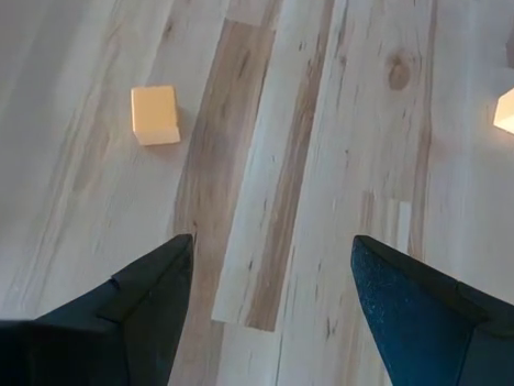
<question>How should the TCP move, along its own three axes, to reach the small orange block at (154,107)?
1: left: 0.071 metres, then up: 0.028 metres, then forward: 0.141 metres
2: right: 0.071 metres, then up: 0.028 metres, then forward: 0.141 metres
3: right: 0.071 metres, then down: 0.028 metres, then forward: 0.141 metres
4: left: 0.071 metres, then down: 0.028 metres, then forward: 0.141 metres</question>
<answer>1</answer>
